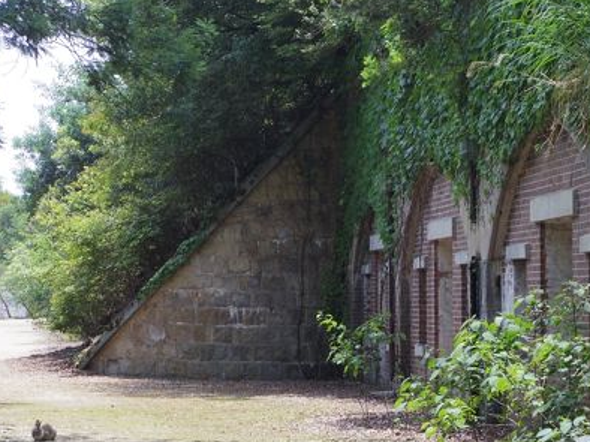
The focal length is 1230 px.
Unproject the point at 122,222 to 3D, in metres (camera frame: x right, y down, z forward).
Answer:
(-3.71, 0.03, 26.50)

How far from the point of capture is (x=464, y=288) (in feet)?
52.7

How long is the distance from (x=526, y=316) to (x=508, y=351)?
4.74 ft

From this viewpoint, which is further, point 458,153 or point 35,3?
point 458,153

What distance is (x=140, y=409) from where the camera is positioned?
17.3m

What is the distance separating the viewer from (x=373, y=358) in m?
18.3

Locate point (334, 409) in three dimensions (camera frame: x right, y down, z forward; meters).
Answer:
(0.56, 2.66, 17.26)

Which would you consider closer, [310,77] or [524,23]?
[524,23]

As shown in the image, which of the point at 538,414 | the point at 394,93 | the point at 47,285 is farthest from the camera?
the point at 47,285

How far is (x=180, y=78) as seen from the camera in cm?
1585

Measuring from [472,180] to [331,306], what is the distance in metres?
9.44

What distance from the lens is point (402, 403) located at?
34.5 feet

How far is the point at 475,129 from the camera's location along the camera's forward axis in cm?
1448

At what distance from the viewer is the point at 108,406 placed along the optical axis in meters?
17.8

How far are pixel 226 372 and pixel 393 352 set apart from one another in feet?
15.9

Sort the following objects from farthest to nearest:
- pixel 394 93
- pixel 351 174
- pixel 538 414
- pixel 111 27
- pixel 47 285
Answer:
1. pixel 47 285
2. pixel 351 174
3. pixel 394 93
4. pixel 111 27
5. pixel 538 414

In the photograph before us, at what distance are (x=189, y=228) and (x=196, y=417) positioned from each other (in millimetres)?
10193

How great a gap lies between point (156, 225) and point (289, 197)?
316 cm

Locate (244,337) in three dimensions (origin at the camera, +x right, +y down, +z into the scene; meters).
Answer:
(-1.00, 2.32, 24.43)

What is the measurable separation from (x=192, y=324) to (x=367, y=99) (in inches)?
239

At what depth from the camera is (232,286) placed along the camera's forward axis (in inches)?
964

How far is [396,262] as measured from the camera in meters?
19.8

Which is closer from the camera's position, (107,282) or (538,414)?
(538,414)
